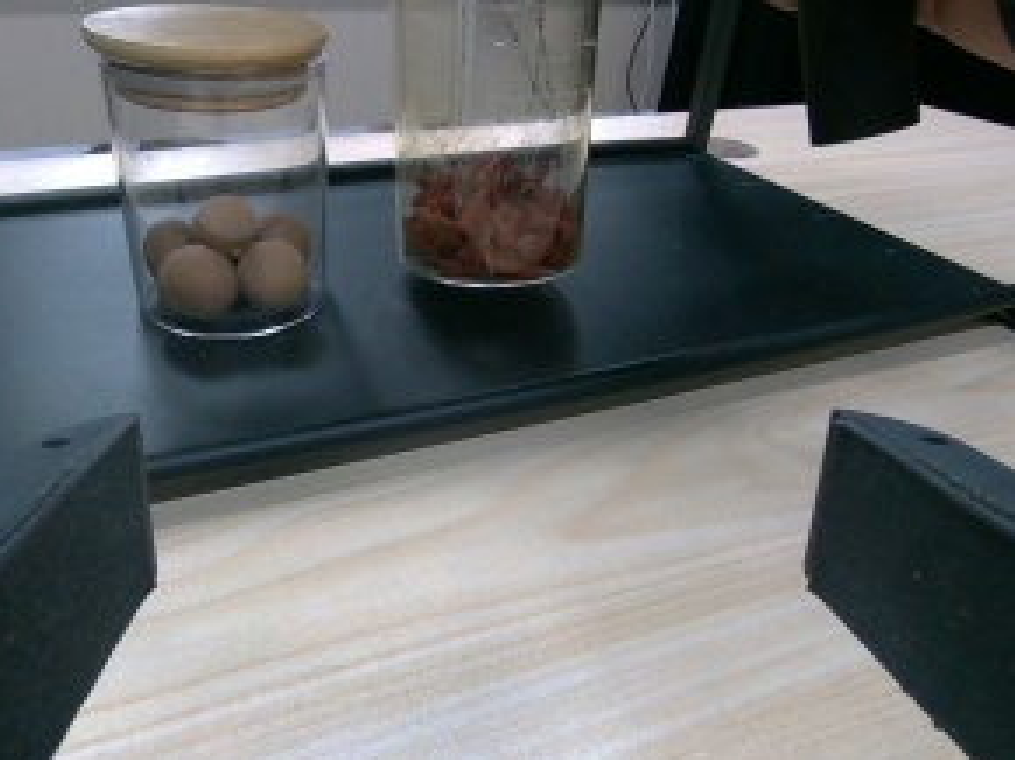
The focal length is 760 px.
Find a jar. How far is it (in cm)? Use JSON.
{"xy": [211, 68], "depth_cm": 19.3}
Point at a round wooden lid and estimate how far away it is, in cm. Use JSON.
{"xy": [166, 36], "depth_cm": 19.8}
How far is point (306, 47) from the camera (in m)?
0.205
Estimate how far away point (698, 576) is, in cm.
17.4
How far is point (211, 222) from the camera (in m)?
0.218
